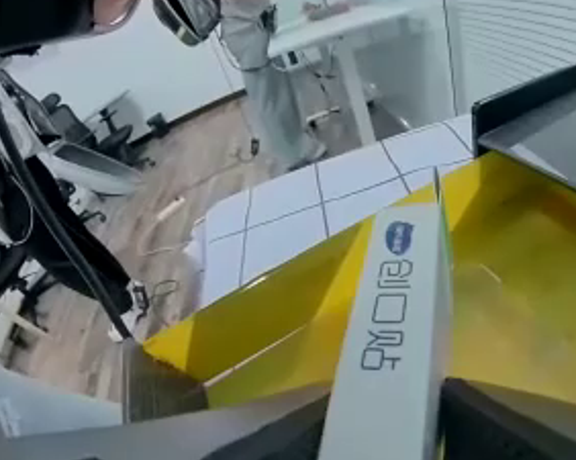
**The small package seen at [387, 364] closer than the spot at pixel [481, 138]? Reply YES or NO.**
YES

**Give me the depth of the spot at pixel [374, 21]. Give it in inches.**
43.4 inches, roughly.

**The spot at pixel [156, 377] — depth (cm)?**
It's 14.2 centimetres away.

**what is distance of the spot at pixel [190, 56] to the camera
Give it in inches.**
That's 129.5 inches.

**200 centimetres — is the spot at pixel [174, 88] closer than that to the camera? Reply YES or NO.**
NO

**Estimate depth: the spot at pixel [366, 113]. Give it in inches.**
55.5 inches or so.

